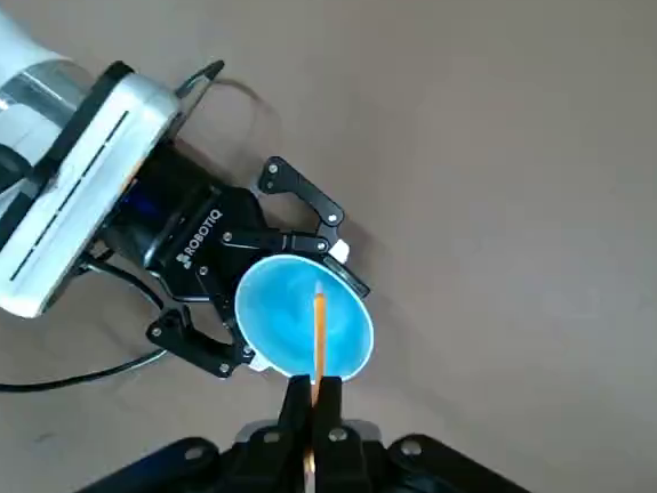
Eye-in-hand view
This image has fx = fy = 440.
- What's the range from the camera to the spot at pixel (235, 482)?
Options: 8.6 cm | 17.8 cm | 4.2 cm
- 8.6 cm
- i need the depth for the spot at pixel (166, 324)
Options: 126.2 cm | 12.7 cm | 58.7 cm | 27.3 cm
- 27.3 cm
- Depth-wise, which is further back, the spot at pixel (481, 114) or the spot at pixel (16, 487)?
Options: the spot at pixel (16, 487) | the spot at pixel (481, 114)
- the spot at pixel (16, 487)
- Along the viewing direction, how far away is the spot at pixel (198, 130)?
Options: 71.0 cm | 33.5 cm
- 33.5 cm
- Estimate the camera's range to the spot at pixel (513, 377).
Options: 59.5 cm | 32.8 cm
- 32.8 cm
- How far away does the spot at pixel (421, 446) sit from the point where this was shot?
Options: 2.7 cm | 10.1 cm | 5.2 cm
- 10.1 cm
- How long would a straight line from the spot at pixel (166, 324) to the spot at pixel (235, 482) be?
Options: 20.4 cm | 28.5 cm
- 20.4 cm
